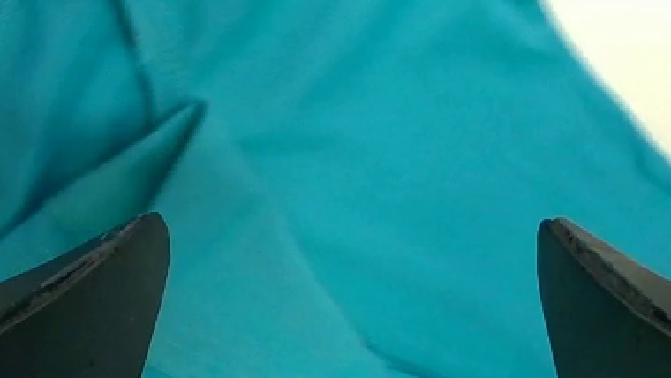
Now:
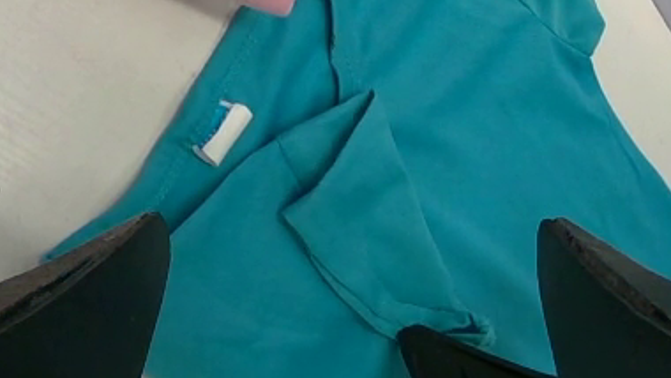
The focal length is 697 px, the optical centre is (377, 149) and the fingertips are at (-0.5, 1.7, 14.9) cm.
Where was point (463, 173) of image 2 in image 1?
[356, 167]
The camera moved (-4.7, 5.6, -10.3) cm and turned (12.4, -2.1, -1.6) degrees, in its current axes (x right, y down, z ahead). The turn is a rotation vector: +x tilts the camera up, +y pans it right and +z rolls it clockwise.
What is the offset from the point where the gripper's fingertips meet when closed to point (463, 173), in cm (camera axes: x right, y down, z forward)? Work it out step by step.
Same point in image 1: (356, 167)
Lens distortion: small
Corrected for the turn = (356, 167) rotated by (-12.4, 2.1, 1.6) degrees = (379, 321)
Parallax in y = 321 - 173 = 148 px
Pixels from centre = 321 - 149 = 172 px
Depth = (focal length × move down - pixels from centre × move ahead) / parallax = (697 × 5.6 - 172 × (-10.3)) / 148 = (3903.2 - (-1771.6)) / 148 = 5674.8 / 148 = 38.3 cm
Right of the camera = (x - centre x) × depth / focal length = (463 - 377) × 38.3 / 697 = 4.7 cm
Down from the camera = (y - centre y) × depth / focal length = (173 - 149) × 38.3 / 697 = 1.3 cm
Offset = (right, down, depth) - fingertips = (4.7, 1.3, 38.3) - (-0.5, 1.7, 14.9) = (5.2, -0.4, 23.4) cm
Between the fingers? no
